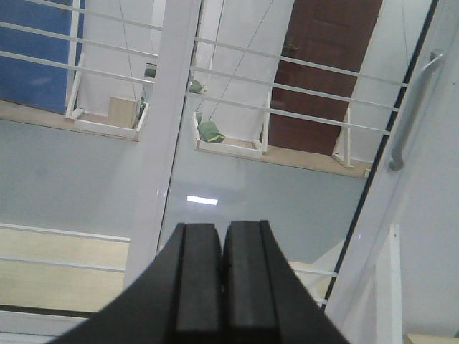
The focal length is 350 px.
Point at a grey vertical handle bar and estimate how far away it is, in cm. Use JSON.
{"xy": [421, 82], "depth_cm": 96.7}
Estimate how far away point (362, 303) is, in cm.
119.4
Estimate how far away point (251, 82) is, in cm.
91.9
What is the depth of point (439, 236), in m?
1.104
